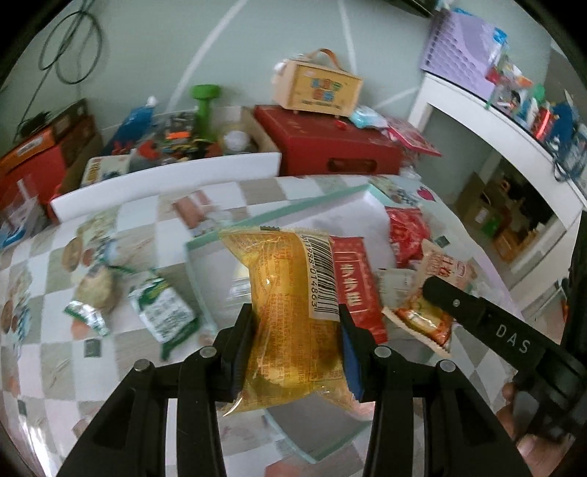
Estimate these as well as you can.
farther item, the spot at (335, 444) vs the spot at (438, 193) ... the spot at (438, 193)
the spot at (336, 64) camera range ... 44.4 centimeters
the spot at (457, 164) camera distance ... 107.3 centimeters
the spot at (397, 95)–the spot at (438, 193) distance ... 89.6 centimeters
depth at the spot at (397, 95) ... 61.5 centimeters
